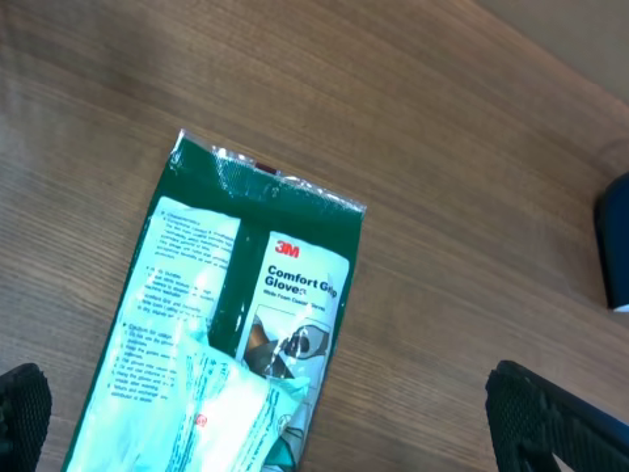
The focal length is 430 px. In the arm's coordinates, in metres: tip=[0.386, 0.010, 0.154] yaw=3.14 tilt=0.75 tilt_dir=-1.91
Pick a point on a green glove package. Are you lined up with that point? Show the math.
Green glove package: pixel (222, 341)
Going straight down, the gripper lands at: (192, 361)
Offset right in the image ≈ 0.017 m
Offset up in the image ≈ 0.011 m
Image right, in the arm's axes = (cos(yaw), sin(yaw)) = (cos(3.14), sin(3.14)) = (-1.000, 0.002)
Image up, in the arm's axes = (-sin(yaw), cos(yaw)) = (-0.002, -1.000)
Move = offset right × image right + offset up × image up = 0.017 × (-1.000, 0.002) + 0.011 × (-0.002, -1.000) = (-0.017, -0.011) m
New position = tip + move = (0.386, 0.010) + (-0.017, -0.011) = (0.369, -0.001) m
Length of the move = √((-0.017)² + (-0.011)²) = 0.02025 m
Lined up (within 0.02 m)? 0.02025 ≥ 0.02, so no
